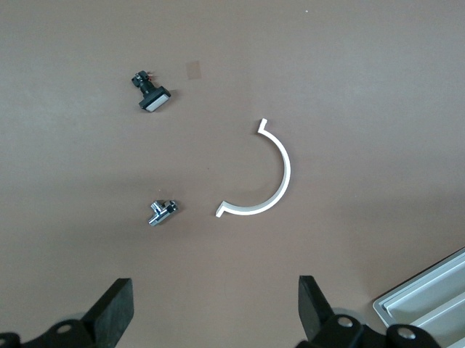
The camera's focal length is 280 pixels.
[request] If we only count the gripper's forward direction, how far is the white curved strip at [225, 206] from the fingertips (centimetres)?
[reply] 34.8 cm
